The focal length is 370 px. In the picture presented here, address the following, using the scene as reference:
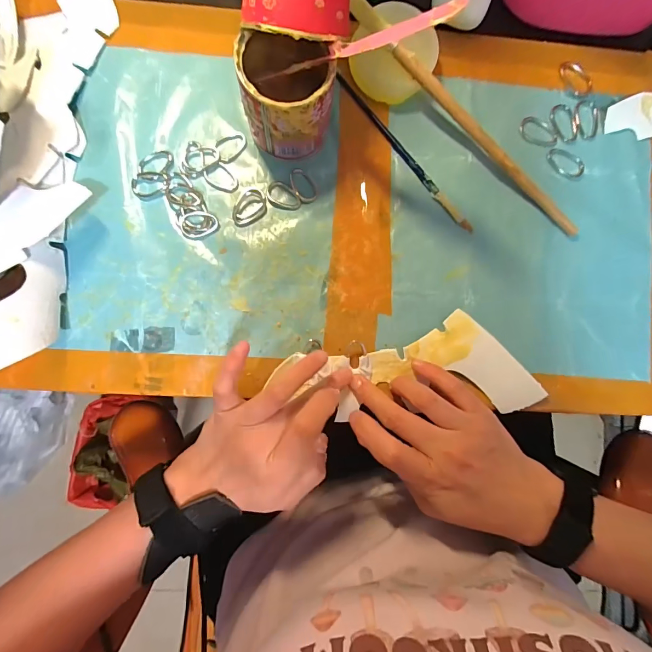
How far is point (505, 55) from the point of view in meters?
0.318

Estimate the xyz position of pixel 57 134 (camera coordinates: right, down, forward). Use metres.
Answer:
(-0.197, -0.141, 0.272)

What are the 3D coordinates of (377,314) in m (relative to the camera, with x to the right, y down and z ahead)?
(0.042, -0.009, 0.304)

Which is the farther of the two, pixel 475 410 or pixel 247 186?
pixel 247 186

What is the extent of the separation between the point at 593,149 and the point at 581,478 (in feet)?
1.219

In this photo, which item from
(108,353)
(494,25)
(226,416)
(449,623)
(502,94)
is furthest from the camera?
(494,25)

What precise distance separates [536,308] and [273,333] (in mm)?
221

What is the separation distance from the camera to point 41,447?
0.941 metres

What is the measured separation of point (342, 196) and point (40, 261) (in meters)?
0.228

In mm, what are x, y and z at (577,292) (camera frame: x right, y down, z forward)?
(211, -28, 312)

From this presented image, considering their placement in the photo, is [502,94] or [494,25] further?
[494,25]

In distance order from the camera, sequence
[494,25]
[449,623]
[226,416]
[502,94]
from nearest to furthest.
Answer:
[449,623] → [226,416] → [502,94] → [494,25]

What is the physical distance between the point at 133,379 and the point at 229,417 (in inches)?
3.72

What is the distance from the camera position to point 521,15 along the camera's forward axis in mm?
329

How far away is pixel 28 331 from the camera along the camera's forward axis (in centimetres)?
24.5

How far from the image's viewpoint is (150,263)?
0.957ft

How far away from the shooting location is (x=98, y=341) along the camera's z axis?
28.6 centimetres

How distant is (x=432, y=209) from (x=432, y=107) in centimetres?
8.6

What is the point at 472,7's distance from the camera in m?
0.300

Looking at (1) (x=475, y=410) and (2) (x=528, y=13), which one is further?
(2) (x=528, y=13)

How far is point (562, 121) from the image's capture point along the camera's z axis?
321 millimetres

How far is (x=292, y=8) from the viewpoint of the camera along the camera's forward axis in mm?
205

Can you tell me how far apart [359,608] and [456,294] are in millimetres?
229
